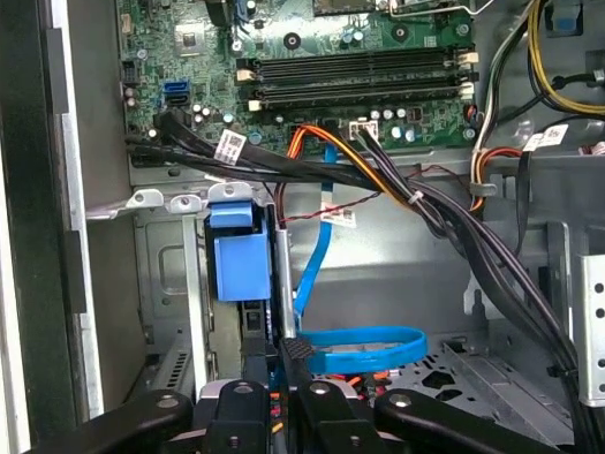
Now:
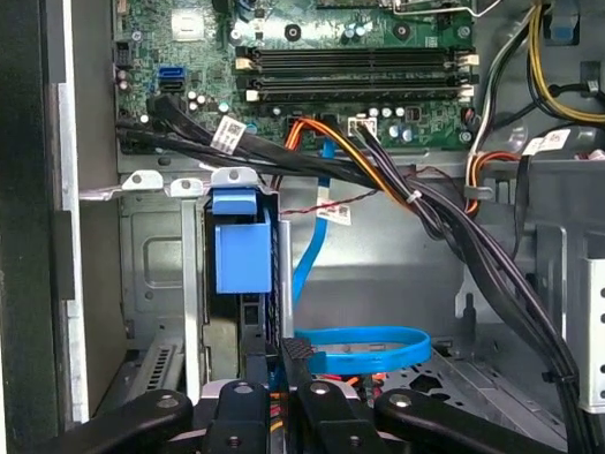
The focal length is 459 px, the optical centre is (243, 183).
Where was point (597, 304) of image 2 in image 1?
[592, 299]
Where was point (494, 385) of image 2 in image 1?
[508, 380]
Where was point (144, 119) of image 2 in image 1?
[152, 133]
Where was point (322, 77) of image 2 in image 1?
[322, 83]
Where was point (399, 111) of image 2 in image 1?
[400, 112]
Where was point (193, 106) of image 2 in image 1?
[198, 118]
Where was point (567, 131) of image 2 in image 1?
[565, 127]
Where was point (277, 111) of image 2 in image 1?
[279, 119]
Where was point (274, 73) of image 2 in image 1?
[276, 82]
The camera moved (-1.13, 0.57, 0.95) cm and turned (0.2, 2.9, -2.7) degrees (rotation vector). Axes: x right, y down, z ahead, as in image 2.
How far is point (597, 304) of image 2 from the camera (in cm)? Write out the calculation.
Same point in image 1: (592, 299)
Lens distortion: small
Without the rotation = (592, 299) rotated by (-0.2, -2.9, 2.7) degrees = (551, 312)
Shift in x = 551 − 597 = -46 px
Pixels from centre = 551 − 243 = 308 px
Depth = (focal length × move right − pixels from centre × move ahead) / shift = (459 × (-1.13) − 308 × 0.95) / (-46) = (-518.67 − 292.6) / (-46) = -811.27 / (-46) = 17.6 cm
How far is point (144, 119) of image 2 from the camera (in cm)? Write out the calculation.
Same point in image 1: (152, 133)
Lens distortion: small
Without the rotation = (152, 133) rotated by (-0.2, -2.9, 2.7) degrees = (130, 129)
Shift in x = 130 − 144 = -14 px
Pixels from centre = 130 − 243 = -113 px
Depth = (focal length × move right − pixels from centre × move ahead) / shift = (459 × (-1.13) − (-113) × 0.95) / (-14) = (-518.67 − (-107.35)) / (-14) = -411.32 / (-14) = 29.4 cm
